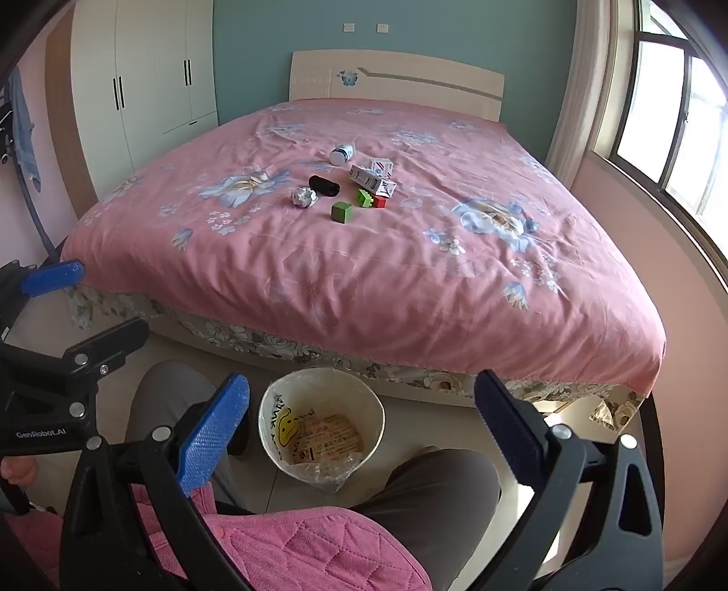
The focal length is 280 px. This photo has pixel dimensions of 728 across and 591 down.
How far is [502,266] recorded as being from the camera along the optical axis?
461 millimetres

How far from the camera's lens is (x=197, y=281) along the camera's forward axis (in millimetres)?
454

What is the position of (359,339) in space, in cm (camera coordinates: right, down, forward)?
(-0.2, 7.0, 46.2)

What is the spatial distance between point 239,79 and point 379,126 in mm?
1936

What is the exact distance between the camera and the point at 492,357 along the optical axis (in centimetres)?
43.2

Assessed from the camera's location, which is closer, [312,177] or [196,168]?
[312,177]

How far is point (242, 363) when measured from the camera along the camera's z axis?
865mm

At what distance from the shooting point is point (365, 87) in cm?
183.2

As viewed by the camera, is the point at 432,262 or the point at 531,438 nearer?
the point at 531,438

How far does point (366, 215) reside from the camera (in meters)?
0.531

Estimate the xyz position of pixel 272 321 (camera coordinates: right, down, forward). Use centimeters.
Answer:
(-15.7, 4.3, 47.9)

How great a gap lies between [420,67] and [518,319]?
2.261m

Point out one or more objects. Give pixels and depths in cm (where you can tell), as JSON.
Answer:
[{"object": "crumpled foil ball", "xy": [304, 197], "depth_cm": 52.1}, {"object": "white lined bin", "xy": [321, 425], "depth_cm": 74.8}, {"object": "white wardrobe", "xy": [146, 87]}, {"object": "window", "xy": [674, 137]}, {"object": "white bottle", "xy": [342, 153], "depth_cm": 69.0}, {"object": "black roll", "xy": [324, 185], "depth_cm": 58.1}]

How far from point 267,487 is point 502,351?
2.263 ft

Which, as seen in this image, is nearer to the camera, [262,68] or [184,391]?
[184,391]

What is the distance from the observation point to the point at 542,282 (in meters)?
0.433

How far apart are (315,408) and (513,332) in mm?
513

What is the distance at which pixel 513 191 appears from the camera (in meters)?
0.712
